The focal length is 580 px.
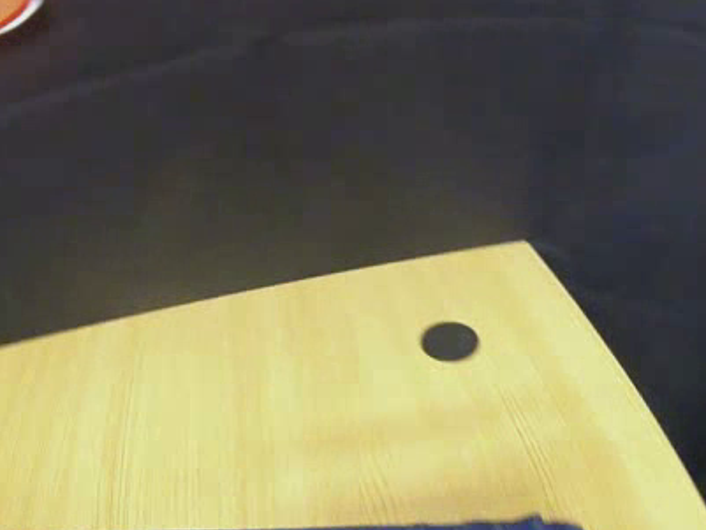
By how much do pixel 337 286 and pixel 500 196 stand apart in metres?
0.171

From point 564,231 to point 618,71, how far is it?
0.177 meters

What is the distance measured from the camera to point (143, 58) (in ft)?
1.106

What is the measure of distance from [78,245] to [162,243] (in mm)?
72

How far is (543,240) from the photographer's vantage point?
1.636 ft

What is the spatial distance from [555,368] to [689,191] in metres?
0.240

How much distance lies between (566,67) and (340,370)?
0.319 meters

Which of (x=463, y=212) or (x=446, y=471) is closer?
(x=446, y=471)

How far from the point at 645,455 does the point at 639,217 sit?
250 millimetres

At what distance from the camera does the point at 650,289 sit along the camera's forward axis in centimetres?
52.0

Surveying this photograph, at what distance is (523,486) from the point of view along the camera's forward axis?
1.061ft

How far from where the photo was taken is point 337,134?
408mm

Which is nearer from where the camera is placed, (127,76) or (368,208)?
(127,76)

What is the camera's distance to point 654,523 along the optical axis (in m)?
0.292

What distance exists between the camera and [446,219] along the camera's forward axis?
18.71 inches

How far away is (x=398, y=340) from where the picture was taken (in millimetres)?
445

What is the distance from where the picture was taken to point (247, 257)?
472 millimetres

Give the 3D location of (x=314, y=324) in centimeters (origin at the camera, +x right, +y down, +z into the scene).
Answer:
(-3.2, 5.6, 46.5)

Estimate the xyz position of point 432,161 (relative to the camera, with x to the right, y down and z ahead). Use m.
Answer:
(0.063, -0.094, 0.436)

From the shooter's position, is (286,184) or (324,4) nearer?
(324,4)

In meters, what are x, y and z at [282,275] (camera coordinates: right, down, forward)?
(-0.061, 0.010, 0.489)
